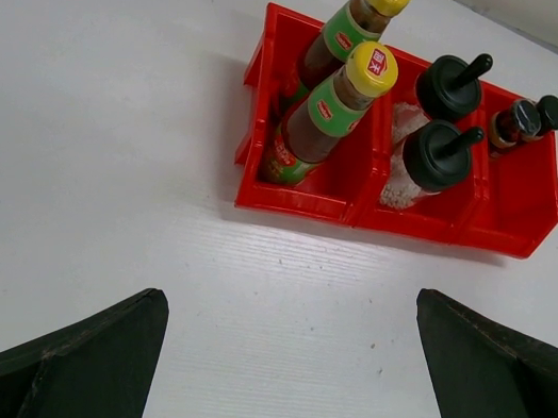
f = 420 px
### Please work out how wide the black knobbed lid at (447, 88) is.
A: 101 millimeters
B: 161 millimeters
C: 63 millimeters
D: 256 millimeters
C: 63 millimeters

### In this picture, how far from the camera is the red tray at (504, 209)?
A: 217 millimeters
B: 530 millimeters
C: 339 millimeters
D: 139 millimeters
B: 530 millimeters

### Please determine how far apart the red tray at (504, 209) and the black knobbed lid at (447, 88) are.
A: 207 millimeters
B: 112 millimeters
A: 207 millimeters

